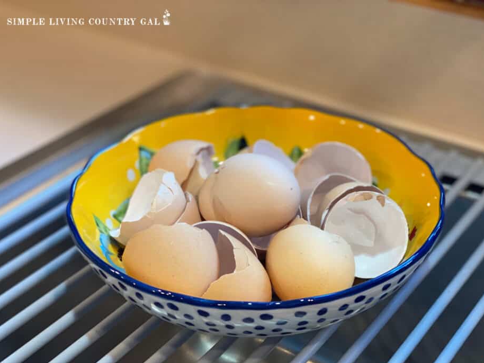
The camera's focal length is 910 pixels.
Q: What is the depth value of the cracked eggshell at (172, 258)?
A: 17.3 inches.
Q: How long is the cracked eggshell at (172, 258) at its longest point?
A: 1.8 inches.
